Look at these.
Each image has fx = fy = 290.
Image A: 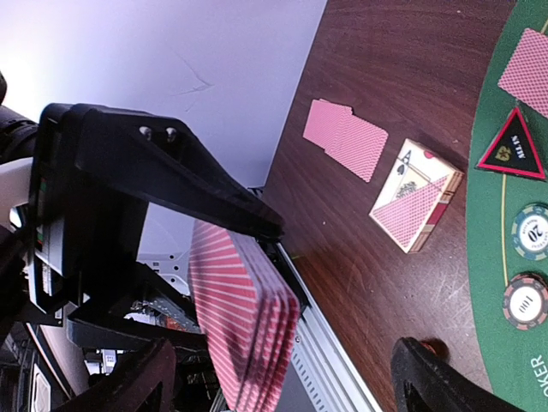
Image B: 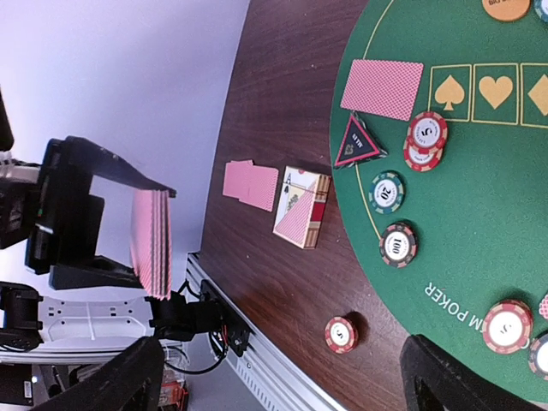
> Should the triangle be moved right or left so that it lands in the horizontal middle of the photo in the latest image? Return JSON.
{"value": "left"}
